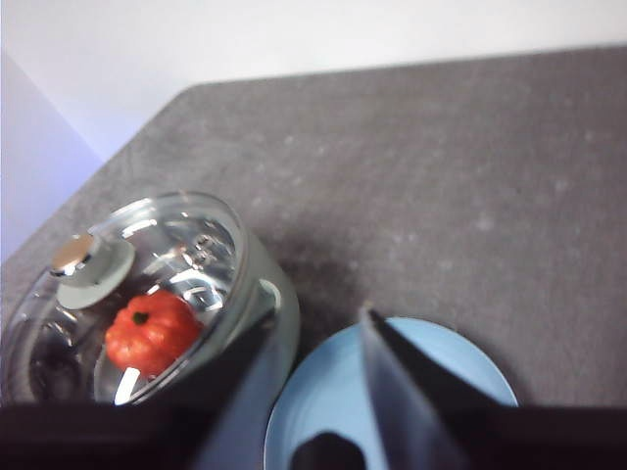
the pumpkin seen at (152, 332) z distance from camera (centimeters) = 39
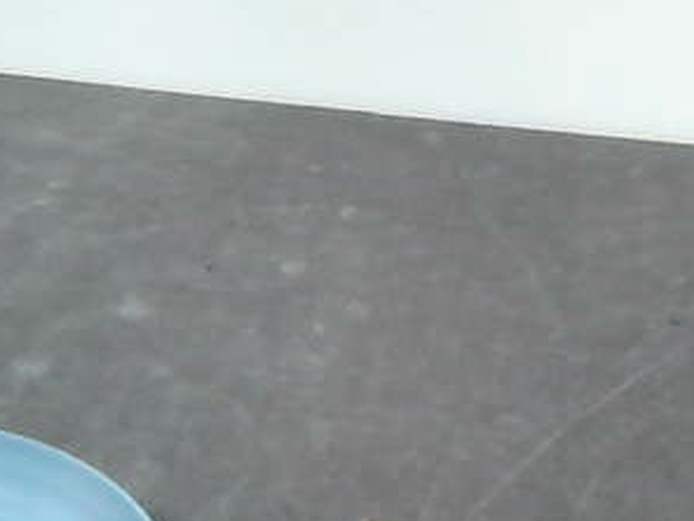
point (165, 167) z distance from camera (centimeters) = 64
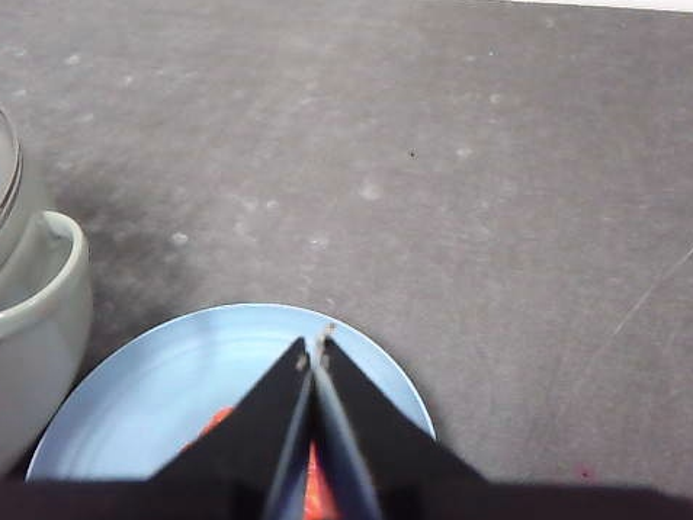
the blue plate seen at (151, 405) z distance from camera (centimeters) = 36
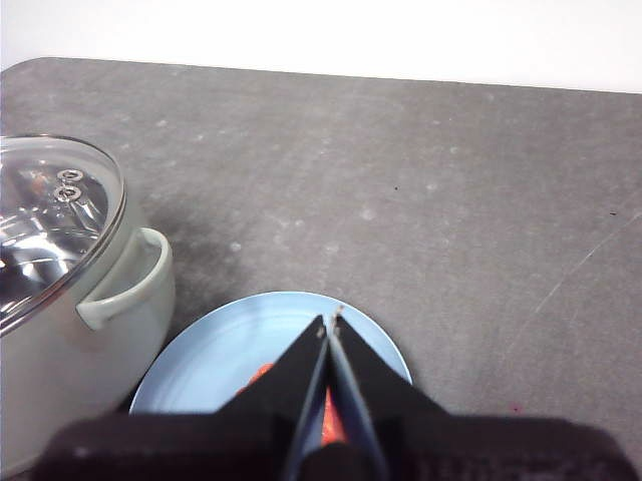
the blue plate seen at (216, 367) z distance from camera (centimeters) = 36
